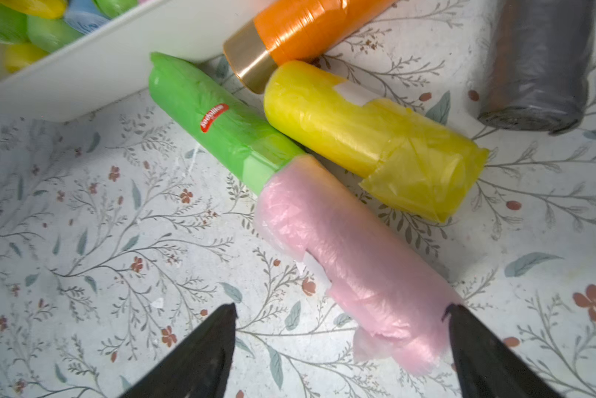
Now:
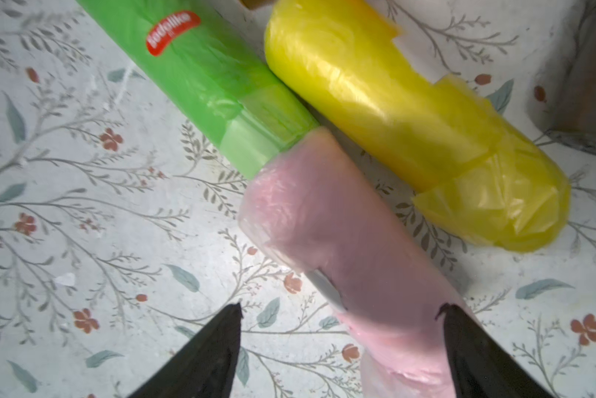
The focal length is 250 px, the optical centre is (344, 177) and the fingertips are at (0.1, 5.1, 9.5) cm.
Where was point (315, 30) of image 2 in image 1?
[286, 94]
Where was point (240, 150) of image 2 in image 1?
[252, 177]
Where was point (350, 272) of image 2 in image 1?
[329, 250]
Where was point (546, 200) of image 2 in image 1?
[456, 165]
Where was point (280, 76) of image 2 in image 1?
[277, 128]
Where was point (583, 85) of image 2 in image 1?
[491, 77]
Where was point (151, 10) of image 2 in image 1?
[202, 107]
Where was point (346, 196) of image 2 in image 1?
[319, 194]
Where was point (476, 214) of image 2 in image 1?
[410, 189]
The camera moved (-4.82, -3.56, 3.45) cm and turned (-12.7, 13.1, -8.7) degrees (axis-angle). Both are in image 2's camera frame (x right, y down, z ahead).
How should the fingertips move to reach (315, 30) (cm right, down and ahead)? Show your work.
Same point in image 1: (286, 94)
Lens distortion: small
Corrected for the turn = (286, 94) rotated by (12.7, -13.1, 8.7) degrees = (231, 1)
Shift in x = 231 − 315 = -84 px
Pixels from centre = 231 − 344 = -113 px
Depth = (focal length × move right − pixels from centre × move ahead) / shift = (250 × (-4.82) − (-113) × 3.45) / (-84) = (-1205 − (-389.85)) / (-84) = -815.15 / (-84) = 9.7 cm
Right of the camera ≈ -1.1 cm
Down from the camera ≈ -5.3 cm
From the fingertips = (right, down, depth) − fingertips = (-1.1, -5.3, 9.7) − (0.1, 5.1, 9.5) = (-1.2, -10.4, 0.2) cm
Would the fingertips close on that exact spot? no
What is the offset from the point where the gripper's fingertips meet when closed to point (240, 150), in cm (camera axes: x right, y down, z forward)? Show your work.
Same point in image 1: (252, 177)
Lens distortion: small
Corrected for the turn = (252, 177) rotated by (12.7, -13.1, 8.7) degrees = (181, 96)
Shift in x = 181 − 240 = -59 px
Pixels from centre = 181 − 344 = -163 px
Depth = (focal length × move right − pixels from centre × move ahead) / shift = (250 × (-4.82) − (-163) × 3.45) / (-59) = (-1205 − (-562.35)) / (-59) = -642.65 / (-59) = 10.9 cm
Right of the camera = (x − centre x) × depth / focal length = (240 − 344) × 10.9 / 250 = -4.5 cm
Down from the camera = (y − centre y) × depth / focal length = (150 − 177) × 10.9 / 250 = -1.2 cm
From the fingertips = (right, down, depth) − fingertips = (-4.5, -1.2, 10.9) − (0.1, 5.1, 9.5) = (-4.6, -6.3, 1.4) cm
Would the fingertips close on that exact spot? no
